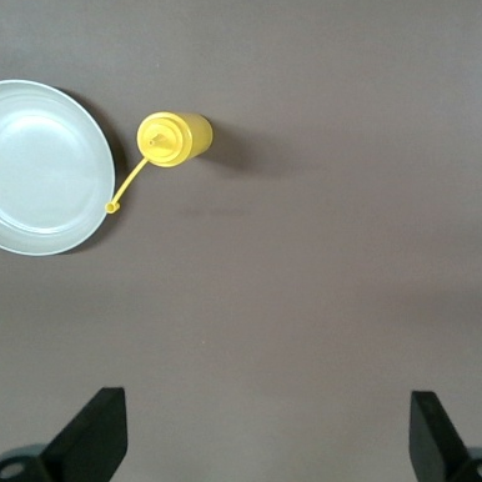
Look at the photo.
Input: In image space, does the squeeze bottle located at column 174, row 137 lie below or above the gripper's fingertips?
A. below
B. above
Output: B
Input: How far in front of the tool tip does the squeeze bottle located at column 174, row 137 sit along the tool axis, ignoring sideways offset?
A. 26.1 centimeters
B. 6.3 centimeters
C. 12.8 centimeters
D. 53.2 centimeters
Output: A
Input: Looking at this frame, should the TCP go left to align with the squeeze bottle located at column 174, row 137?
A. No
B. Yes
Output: B
